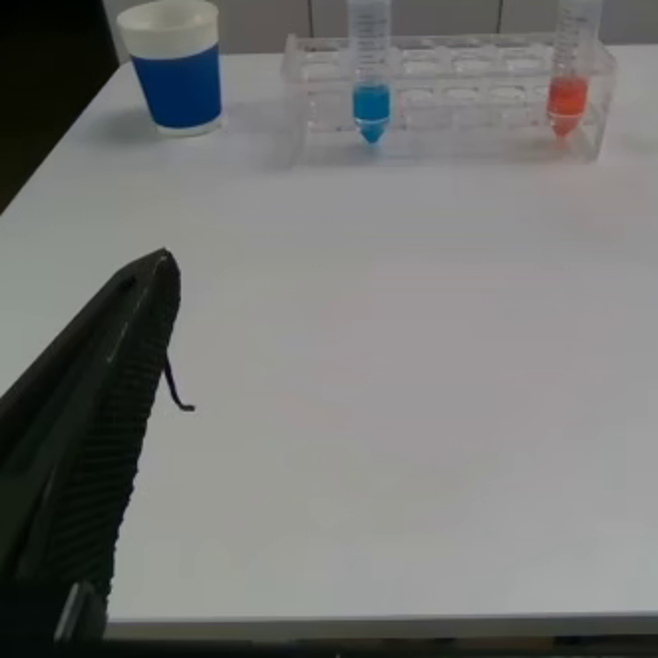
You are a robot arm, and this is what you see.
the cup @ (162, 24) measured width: 63 mm.
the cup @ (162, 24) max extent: 107 mm.
